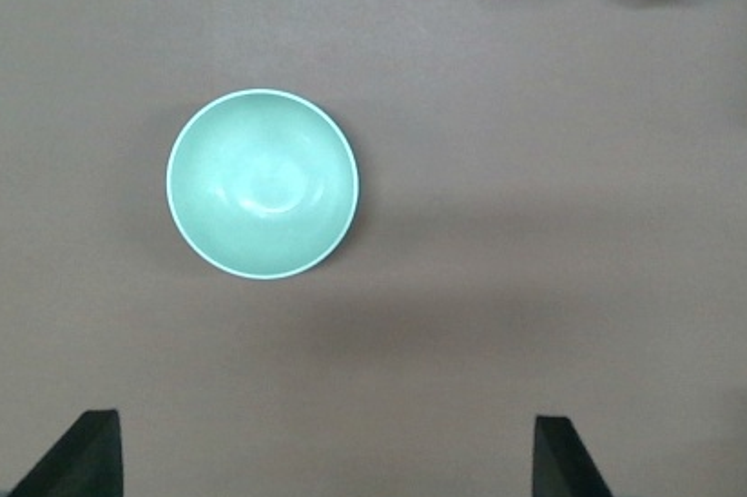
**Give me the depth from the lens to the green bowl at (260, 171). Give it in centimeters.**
53.8 centimeters.

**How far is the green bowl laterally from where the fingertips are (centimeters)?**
7.7 centimeters to the left.

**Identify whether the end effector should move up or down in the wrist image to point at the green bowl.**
Up.

